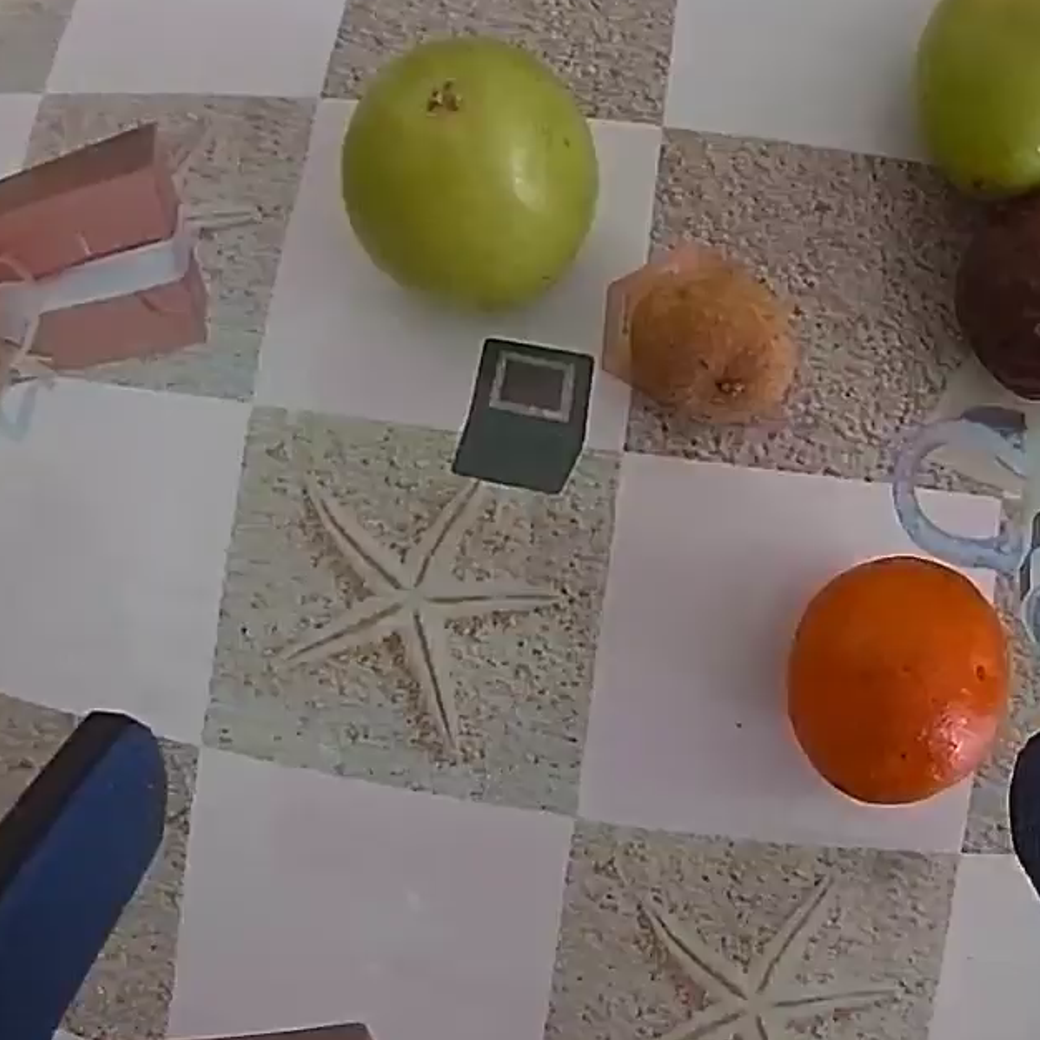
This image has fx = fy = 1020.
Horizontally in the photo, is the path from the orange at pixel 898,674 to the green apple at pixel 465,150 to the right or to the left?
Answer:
left
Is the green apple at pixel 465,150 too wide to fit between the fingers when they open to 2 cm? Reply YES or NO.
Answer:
YES
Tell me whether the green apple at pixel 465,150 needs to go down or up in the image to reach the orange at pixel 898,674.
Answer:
down
